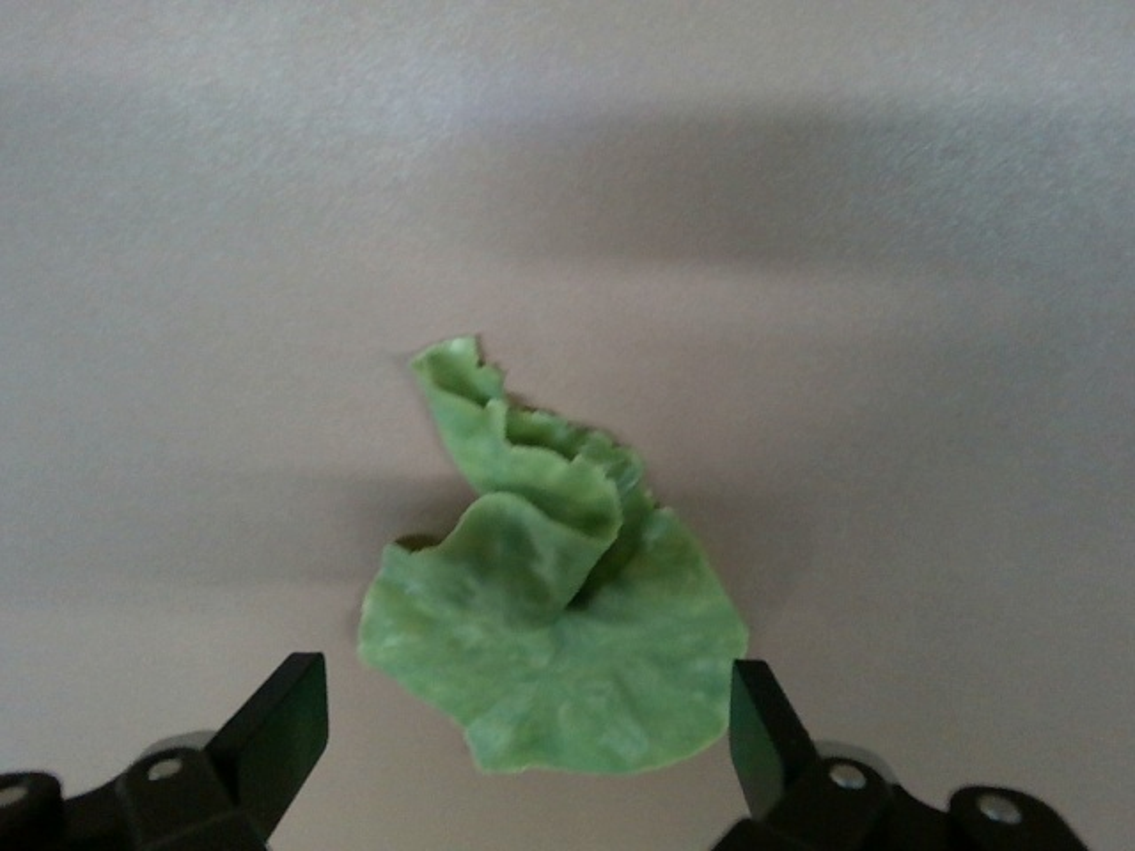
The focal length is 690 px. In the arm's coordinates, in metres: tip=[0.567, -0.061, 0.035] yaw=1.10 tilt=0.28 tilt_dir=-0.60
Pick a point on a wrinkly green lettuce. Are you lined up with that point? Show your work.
Wrinkly green lettuce: pixel (570, 624)
Spot straight below the gripper: (539, 618)
Error right in the picture ≈ 0.008 m
Error up in the picture ≈ -0.005 m
Picture right, in the arm's axes = (cos(yaw), sin(yaw)) = (cos(1.10), sin(1.10)) = (0.454, 0.891)
Picture up, in the arm's axes = (-sin(yaw), cos(yaw)) = (-0.891, 0.454)
Move = error right * picture right + error up * picture up = 0.008 * (0.454, 0.891) + (-0.005) * (-0.891, 0.454) = (0.008, 0.005) m
Goal = tip + move = (0.567, -0.061) + (0.008, 0.005) = (0.575, -0.056) m
Length of the move = sqrt(0.008^2 + 0.005^2) = 0.009 m
Lined up (within 0.02 m)? 0.009 < 0.02, so yes
